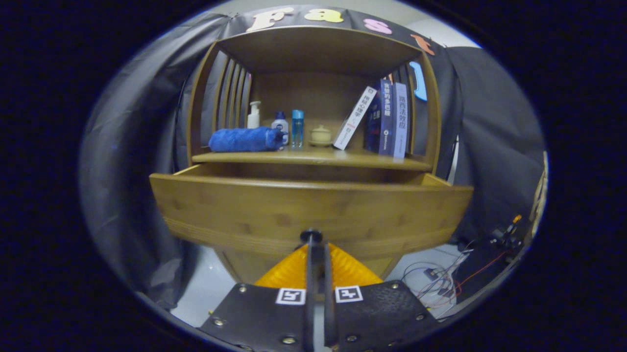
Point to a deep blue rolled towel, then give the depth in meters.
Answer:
(245, 139), 0.309 meters

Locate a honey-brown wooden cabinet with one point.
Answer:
(313, 54)

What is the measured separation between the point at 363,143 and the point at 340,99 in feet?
0.738

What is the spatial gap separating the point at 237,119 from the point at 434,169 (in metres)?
0.595

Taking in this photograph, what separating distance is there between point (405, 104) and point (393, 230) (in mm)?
377

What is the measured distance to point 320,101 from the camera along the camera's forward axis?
549 mm

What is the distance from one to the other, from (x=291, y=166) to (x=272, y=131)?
107mm

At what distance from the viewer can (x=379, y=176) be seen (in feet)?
1.290

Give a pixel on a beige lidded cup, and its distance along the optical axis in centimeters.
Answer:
(320,135), 48.6 centimeters

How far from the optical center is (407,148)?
390 millimetres

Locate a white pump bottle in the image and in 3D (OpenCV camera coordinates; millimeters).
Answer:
(254, 116), at (-215, -263, 480)

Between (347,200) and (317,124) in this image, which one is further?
(317,124)

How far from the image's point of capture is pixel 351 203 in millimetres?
151

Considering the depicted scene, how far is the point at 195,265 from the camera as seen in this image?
47.3 centimetres

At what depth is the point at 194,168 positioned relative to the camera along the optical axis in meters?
0.248

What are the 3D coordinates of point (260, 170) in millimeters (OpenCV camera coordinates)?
(-141, -34, 383)

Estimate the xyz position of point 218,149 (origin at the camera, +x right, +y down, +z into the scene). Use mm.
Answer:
(-222, -87, 308)

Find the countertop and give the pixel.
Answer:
(313, 157)

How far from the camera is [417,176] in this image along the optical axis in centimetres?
31.1

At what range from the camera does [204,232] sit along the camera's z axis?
155mm

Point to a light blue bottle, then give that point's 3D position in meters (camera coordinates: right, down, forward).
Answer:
[298,128], at (-0.062, -0.205, 0.503)

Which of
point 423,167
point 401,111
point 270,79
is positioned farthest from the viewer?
point 270,79

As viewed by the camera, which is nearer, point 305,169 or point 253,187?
point 253,187
